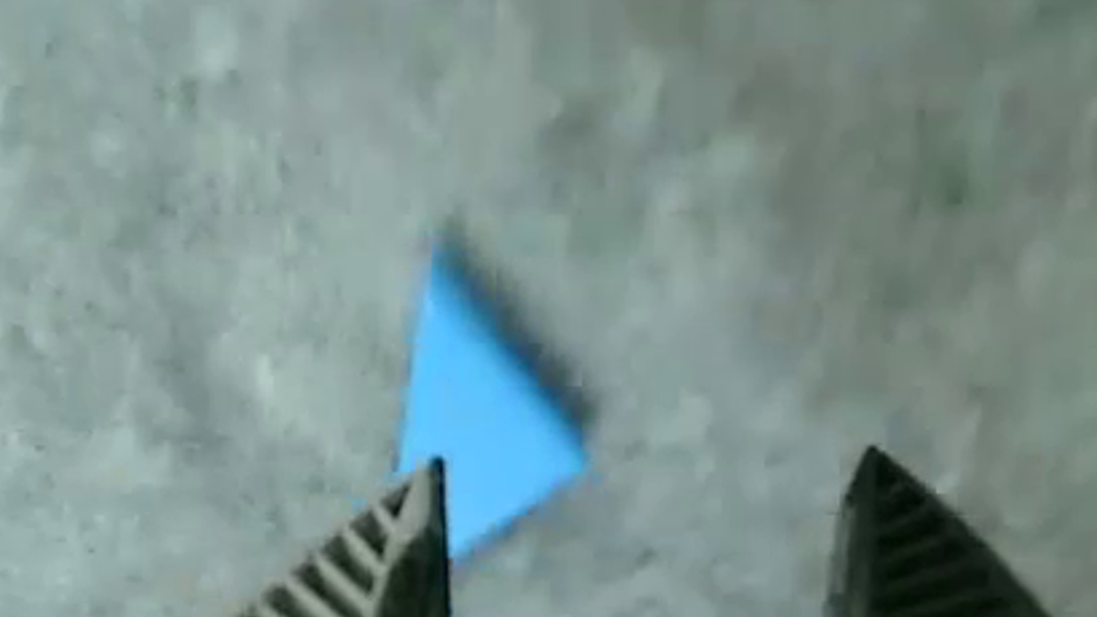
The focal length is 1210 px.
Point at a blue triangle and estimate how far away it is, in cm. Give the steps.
Position in the image: (489, 409)
Edges: (403, 439), (519, 358)
Apparent span = √((519 − 403)² + (439 − 358)²) = 141 px
True span ≈ 1.9 cm
Depth = focal length × true span ÷ apparent span = 1210 × 1.9 ÷ 141 = 16.3 cm
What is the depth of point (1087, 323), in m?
0.16
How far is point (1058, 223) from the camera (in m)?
0.15
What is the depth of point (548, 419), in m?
0.16
